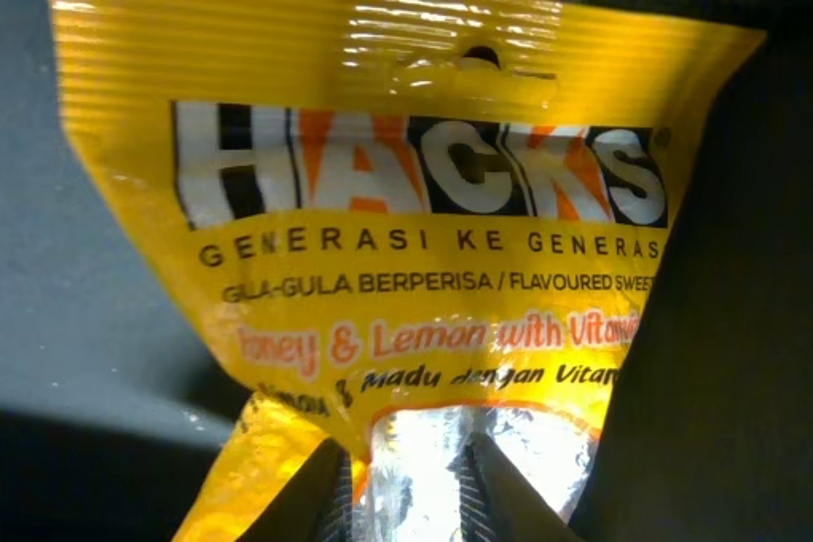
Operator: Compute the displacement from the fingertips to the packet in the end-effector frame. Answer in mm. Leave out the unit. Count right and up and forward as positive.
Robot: -2, 54, 11
